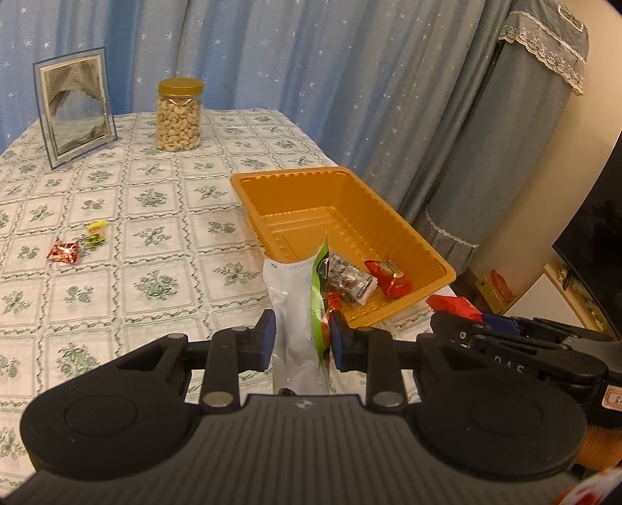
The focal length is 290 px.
Query: Report the depth value at the yellow-green candy seen at x=96, y=233.
1: 12.1 cm
2: 32.3 cm
3: 19.7 cm
Result: 2
Query: What distance separates the small red candy seen at x=64, y=251 from the camera?
1: 27.4 cm
2: 13.9 cm
3: 54.1 cm
4: 106.6 cm
Result: 1
Query: In terms of distance from the camera, by what margin does the table seen at x=117, y=295 exceed the green-and-silver snack pouch seen at x=296, y=311?
1: 29.0 cm
2: 12.8 cm
3: 19.3 cm
Result: 2
Query: Determine whether the red wrapped candy seen at x=391, y=278 is positioned farther from the camera than the point at x=135, y=172.
1: No
2: Yes
Result: 1
Query: At what distance from the camera does the point at x=429, y=86 appear?
1: 204.4 cm
2: 54.1 cm
3: 105.2 cm
Result: 3
Query: Between the red wrapped candy seen at x=391, y=278 and the green-and-silver snack pouch seen at x=296, y=311, how far is it?
1: 24.0 cm
2: 52.3 cm
Result: 1
Query: What depth does the camera see the black-and-white wrapped snack seen at x=350, y=278 at?
1: 15.1 cm
2: 22.7 cm
3: 34.1 cm
Result: 3
